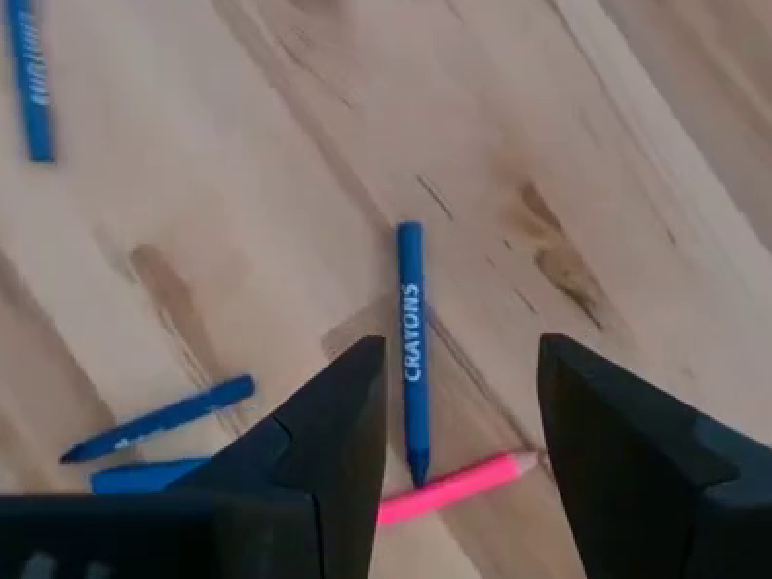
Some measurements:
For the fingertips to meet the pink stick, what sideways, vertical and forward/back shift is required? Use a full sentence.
The TCP reaches the pink stick after a tool-frame translation of 1.7 centimetres right, 8.5 centimetres down and 7.2 centimetres forward.

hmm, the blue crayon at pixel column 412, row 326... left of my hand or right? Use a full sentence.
Relative to my fingers, the blue crayon at pixel column 412, row 326 is on my left.

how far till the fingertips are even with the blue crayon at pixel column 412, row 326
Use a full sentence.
In the gripper's forward direction, the gap from the tips to the blue crayon at pixel column 412, row 326 measures 8.5 centimetres.

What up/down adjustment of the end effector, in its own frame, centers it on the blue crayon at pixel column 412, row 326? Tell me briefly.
The gripper should go 3.8 centimetres down.

